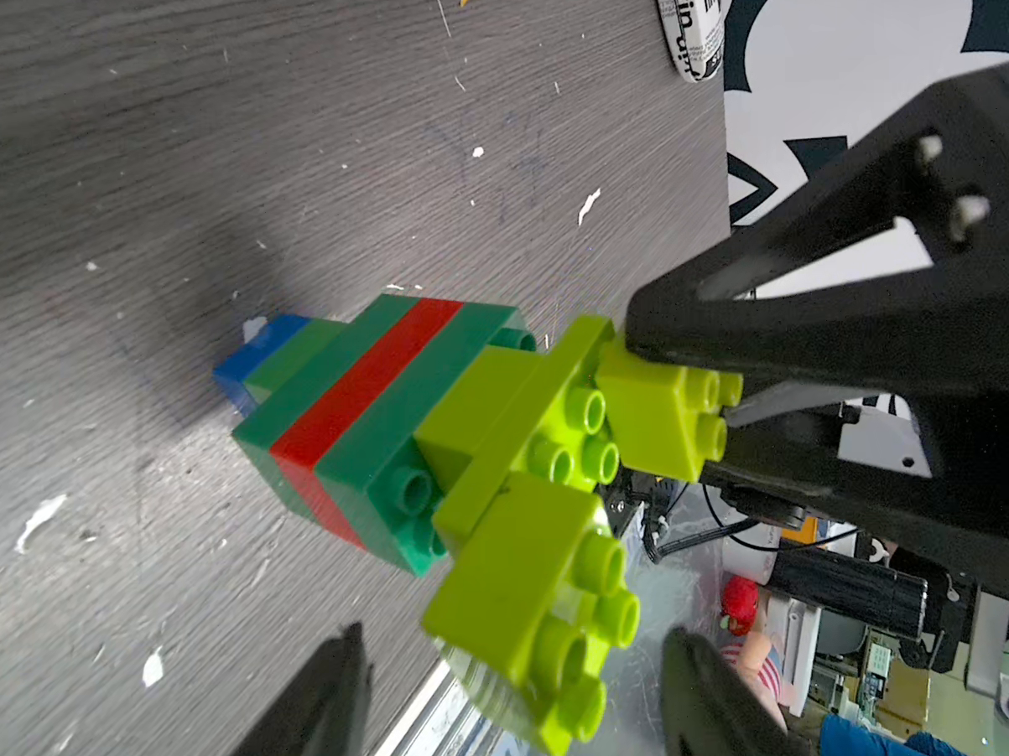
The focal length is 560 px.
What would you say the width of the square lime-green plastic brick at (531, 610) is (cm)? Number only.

3.0

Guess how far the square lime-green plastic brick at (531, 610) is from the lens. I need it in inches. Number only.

3.5

